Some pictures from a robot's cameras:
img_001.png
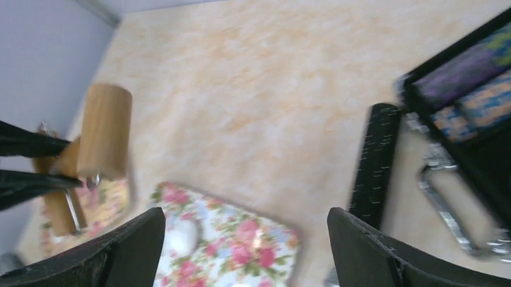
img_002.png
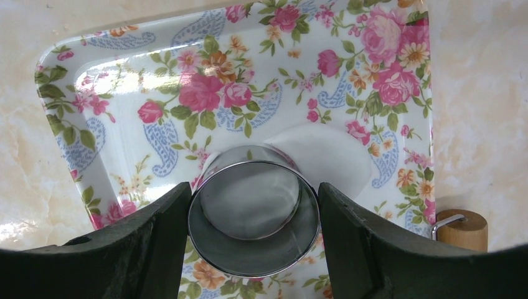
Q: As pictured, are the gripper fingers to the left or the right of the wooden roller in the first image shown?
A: right
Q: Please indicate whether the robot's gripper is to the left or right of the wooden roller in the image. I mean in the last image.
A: left
